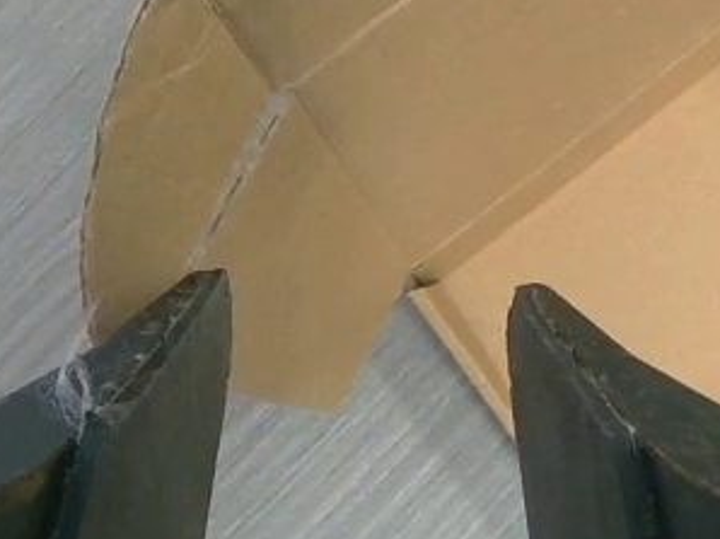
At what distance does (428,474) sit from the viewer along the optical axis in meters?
0.40

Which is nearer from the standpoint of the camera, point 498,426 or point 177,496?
point 177,496

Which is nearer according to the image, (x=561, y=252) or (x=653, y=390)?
(x=653, y=390)

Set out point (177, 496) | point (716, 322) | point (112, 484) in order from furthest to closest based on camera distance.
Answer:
1. point (716, 322)
2. point (177, 496)
3. point (112, 484)

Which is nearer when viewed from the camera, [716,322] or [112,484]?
[112,484]

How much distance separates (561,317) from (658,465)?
1.91 inches

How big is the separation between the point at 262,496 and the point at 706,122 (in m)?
0.25

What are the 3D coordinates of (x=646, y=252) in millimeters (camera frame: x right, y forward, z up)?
(120, 397, 7)

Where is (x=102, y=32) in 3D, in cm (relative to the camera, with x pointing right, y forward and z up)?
(-11.8, 42.6, 10.8)

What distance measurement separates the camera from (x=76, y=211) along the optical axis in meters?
0.42

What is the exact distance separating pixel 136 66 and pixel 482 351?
0.30m

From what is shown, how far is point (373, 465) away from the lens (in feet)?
1.33

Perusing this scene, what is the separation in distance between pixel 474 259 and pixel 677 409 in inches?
12.17

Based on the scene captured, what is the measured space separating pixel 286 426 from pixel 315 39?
28.6cm

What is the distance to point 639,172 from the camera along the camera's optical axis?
398 millimetres

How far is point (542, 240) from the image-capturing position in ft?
1.31

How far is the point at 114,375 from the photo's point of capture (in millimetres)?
103

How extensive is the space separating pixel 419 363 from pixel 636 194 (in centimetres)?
11.6

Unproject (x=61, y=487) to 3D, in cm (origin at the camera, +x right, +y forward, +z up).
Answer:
(-2.3, 7.6, -1.7)

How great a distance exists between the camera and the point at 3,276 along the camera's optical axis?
1.397 feet

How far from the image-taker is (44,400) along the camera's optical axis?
9.7 cm

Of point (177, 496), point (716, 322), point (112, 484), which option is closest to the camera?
point (112, 484)

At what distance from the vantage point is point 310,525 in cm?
40.7
